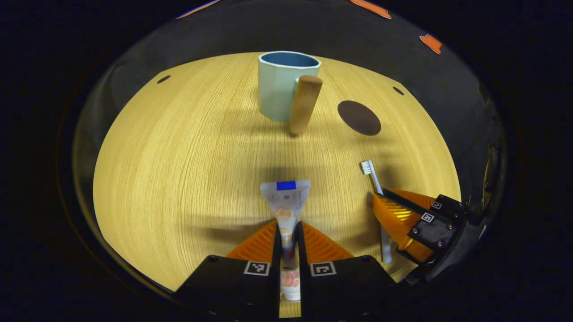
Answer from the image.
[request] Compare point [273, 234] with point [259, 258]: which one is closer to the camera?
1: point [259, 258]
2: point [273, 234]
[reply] 1: point [259, 258]
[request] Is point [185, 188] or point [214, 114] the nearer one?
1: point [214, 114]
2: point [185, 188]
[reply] 2: point [185, 188]
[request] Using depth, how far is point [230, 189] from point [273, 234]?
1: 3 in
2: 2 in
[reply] 1: 3 in
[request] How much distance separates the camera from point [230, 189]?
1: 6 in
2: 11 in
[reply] 1: 6 in
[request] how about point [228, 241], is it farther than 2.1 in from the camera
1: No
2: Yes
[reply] 2: Yes
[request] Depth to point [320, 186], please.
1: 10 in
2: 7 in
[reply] 2: 7 in
